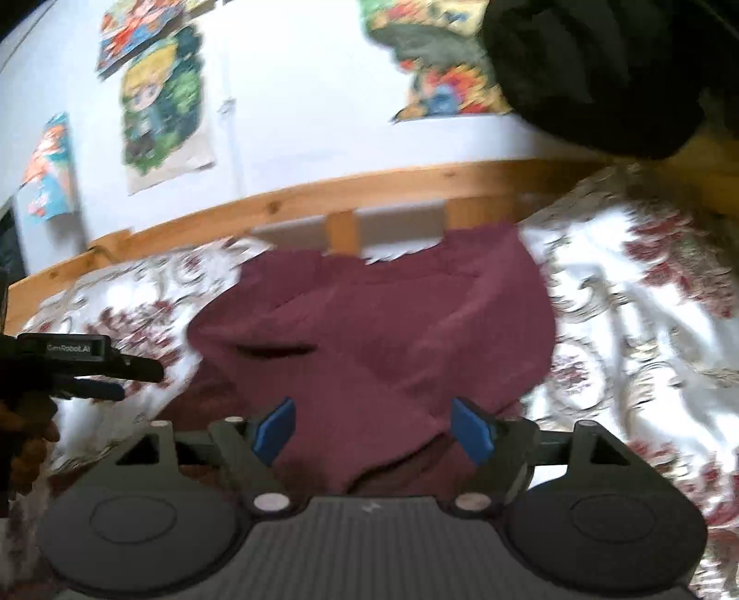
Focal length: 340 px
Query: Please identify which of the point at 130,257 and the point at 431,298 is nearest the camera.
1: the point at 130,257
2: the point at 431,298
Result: 2
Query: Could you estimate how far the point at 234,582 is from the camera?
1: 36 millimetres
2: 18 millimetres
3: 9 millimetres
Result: 1
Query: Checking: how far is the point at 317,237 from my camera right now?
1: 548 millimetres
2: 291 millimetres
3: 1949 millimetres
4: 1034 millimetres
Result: 1
